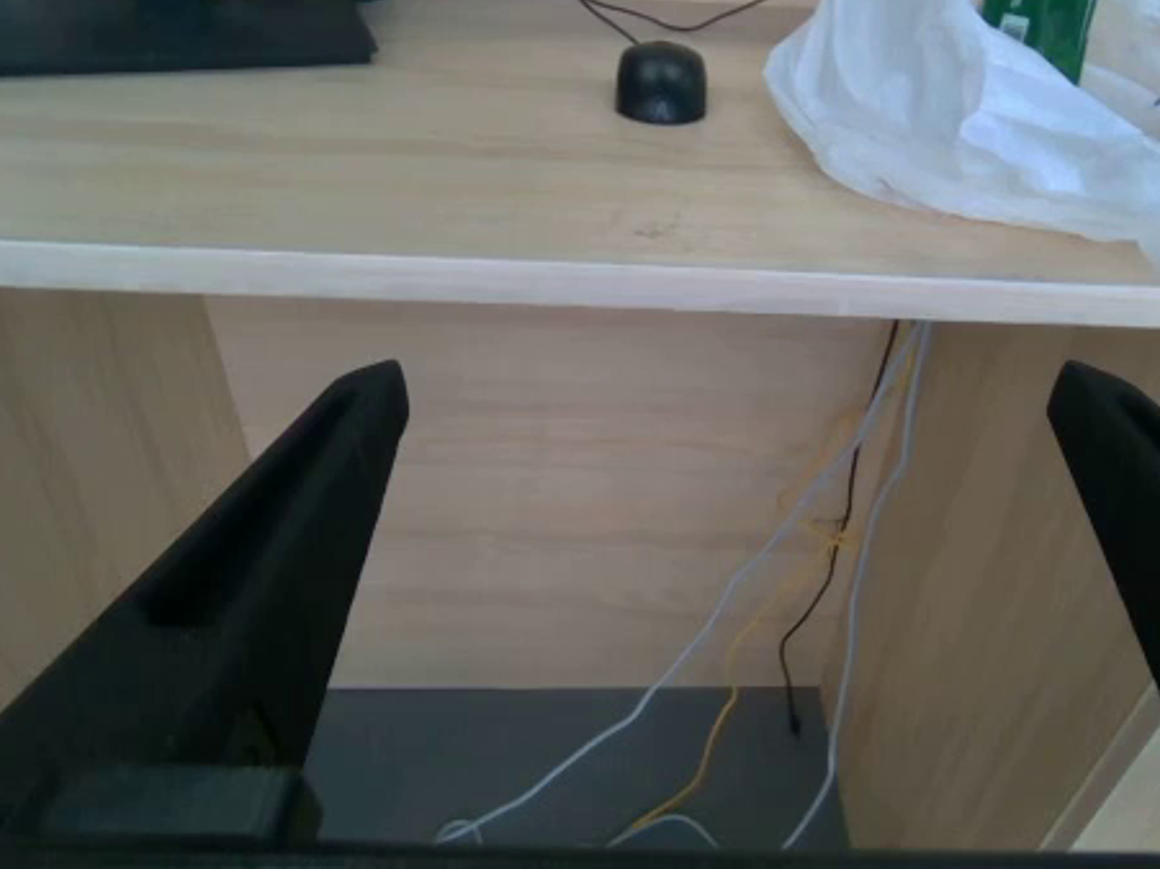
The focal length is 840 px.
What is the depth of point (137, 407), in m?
0.727
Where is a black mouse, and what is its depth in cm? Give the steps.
Pixel: (659, 70)
Edges: (618, 83), (706, 83)
Size in pixels = 706 − 618 = 88 px
Physical size ≈ 4.8 cm
Distance = focal length × physical size / size in pixels = 840 × 4.8 / 88 = 45.8 cm
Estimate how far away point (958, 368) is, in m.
0.799
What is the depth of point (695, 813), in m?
1.125
